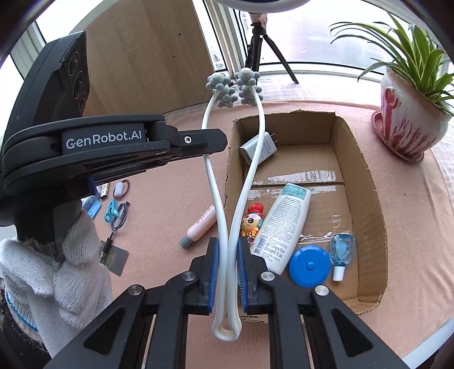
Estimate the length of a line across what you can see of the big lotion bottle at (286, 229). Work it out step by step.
Actual size ~ 4.5 cm
Edges: (264, 219), (300, 235)
Size in the image = sqrt((300 - 264)**2 + (235 - 219)**2) = 39 px
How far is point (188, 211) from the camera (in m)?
0.268
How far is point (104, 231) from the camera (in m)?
0.298
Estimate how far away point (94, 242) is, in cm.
8.3
